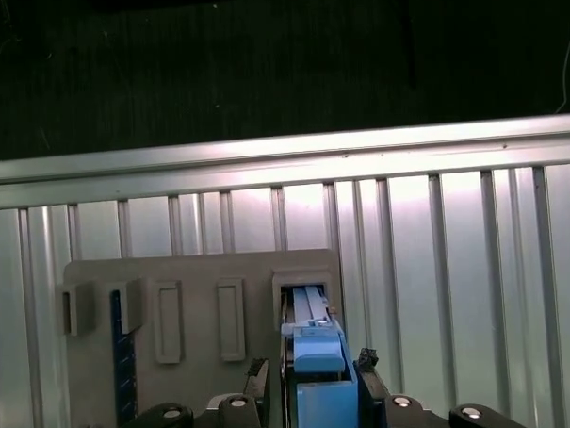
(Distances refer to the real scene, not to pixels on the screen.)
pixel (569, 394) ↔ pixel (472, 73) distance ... 1010 millimeters
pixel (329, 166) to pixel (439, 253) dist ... 106 millimeters
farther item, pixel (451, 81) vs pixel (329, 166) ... pixel (451, 81)
